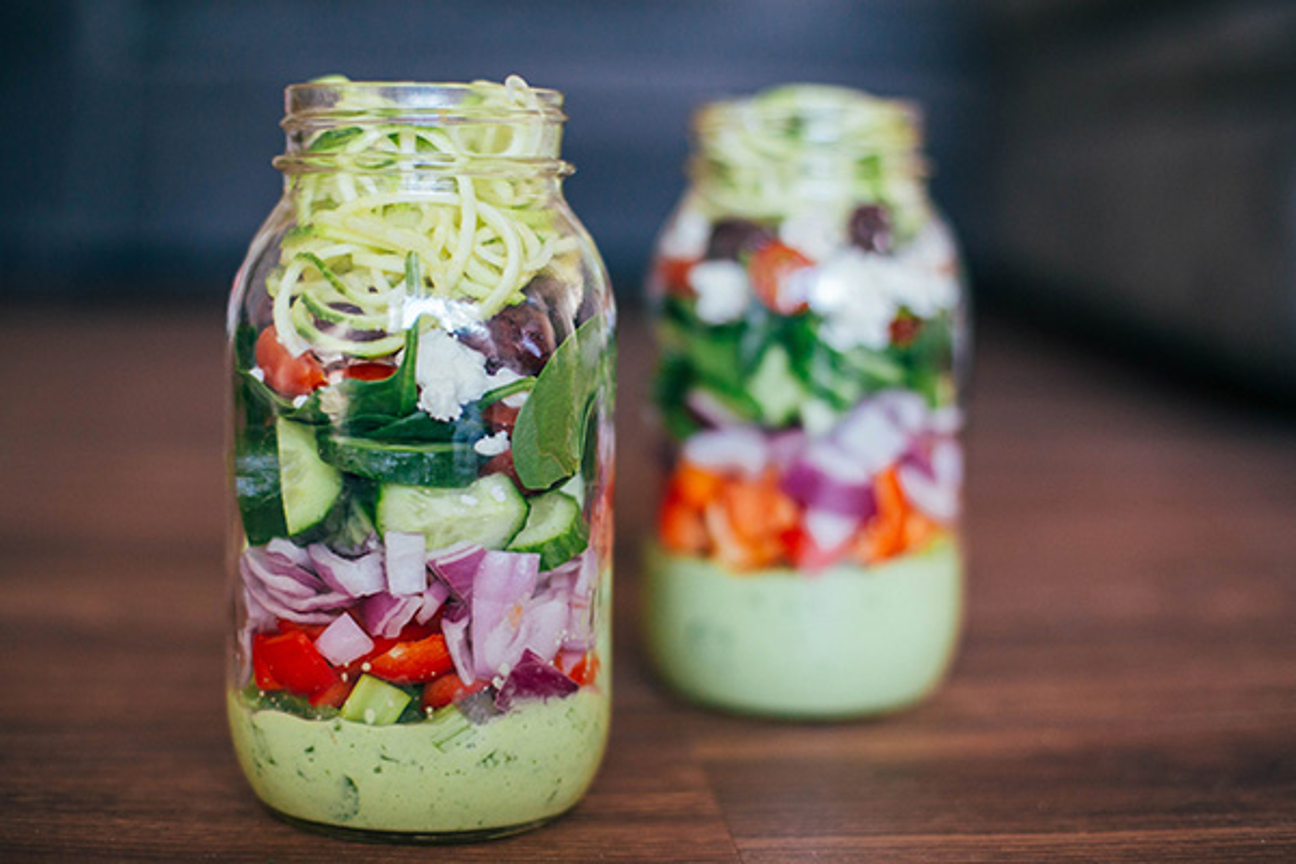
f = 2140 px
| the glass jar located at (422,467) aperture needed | 8.5 centimetres. |
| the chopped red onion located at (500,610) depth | 48.2 centimetres. |
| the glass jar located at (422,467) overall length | 16.9 centimetres. |
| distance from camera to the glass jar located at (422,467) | 47.3 centimetres. |
